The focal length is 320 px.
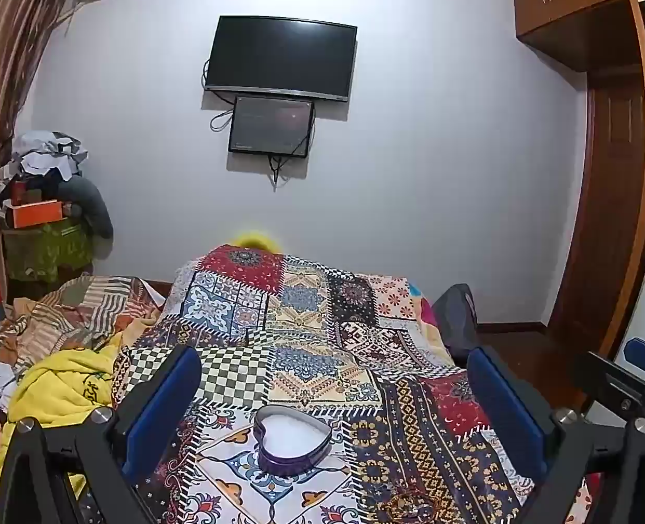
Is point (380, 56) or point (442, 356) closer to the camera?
point (442, 356)

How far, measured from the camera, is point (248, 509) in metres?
0.25

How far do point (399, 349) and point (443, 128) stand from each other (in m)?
1.33

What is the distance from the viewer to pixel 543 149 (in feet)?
5.39

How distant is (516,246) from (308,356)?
6.043 feet

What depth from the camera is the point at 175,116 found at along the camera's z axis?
1.44 m

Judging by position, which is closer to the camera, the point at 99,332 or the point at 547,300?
the point at 99,332

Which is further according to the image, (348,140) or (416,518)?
(348,140)

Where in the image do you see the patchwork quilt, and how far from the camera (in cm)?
(291,327), 78.9 cm

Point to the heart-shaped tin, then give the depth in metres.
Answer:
[293,438], 0.357 metres

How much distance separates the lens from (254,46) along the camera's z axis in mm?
1310

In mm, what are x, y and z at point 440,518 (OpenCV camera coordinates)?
(132, 297, 261)

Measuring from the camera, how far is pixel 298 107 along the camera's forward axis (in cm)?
142.7

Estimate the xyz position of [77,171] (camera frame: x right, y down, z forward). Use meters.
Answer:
(-1.341, -0.482, 1.309)

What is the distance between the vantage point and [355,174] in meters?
1.62

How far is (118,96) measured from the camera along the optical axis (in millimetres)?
1355

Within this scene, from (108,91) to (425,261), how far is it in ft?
7.01

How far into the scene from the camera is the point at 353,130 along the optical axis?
1.55 m

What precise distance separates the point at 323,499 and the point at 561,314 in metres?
2.31

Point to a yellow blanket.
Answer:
(57, 389)
